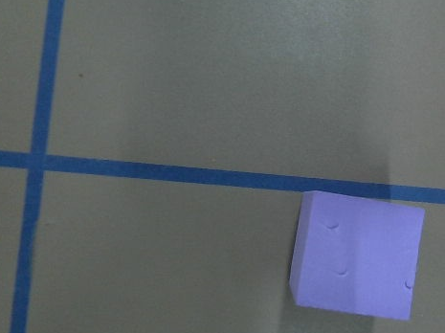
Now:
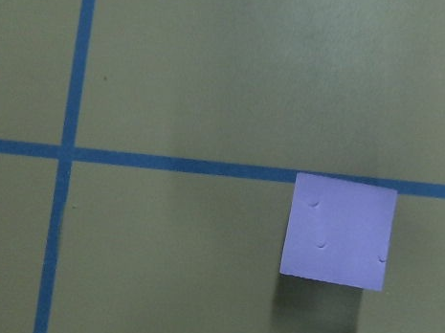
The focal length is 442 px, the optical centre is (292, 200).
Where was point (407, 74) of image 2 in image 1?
[422, 71]
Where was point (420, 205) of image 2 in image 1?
[435, 215]
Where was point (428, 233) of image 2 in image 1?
[443, 244]
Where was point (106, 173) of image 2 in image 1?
[85, 185]
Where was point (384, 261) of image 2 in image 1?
[411, 287]
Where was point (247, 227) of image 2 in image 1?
[249, 243]
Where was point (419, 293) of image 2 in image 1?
[434, 309]
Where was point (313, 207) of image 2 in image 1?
[332, 229]
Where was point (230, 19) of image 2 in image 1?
[224, 5]
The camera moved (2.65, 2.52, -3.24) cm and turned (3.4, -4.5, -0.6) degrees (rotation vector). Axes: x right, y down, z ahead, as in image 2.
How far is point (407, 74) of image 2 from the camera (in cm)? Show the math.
In image 1: (422, 71)
Lens distortion: small
Without the rotation = (422, 71) rotated by (-3.4, 4.5, 0.6) degrees = (460, 98)
Parallax in x = 460 − 407 = 53 px
Pixels from centre = 460 − 292 = 168 px
Depth = (focal length × move right − pixels from centre × move ahead) ÷ parallax = (442 × 2.65 − 168 × (-3.24)) ÷ 53 = (1171.3 − (-544.32)) ÷ 53 = 1715.62 ÷ 53 = 32.4 cm
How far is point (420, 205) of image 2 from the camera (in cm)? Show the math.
In image 1: (435, 215)
Lens distortion: small
Without the rotation = (435, 215) rotated by (-3.4, 4.5, 0.6) degrees = (475, 244)
Parallax in x = 475 − 420 = 55 px
Pixels from centre = 475 − 292 = 183 px
Depth = (focal length × move right − pixels from centre × move ahead) ÷ parallax = (442 × 2.65 − 183 × (-3.24)) ÷ 55 = (1171.3 − (-592.92)) ÷ 55 = 1764.22 ÷ 55 = 32.1 cm
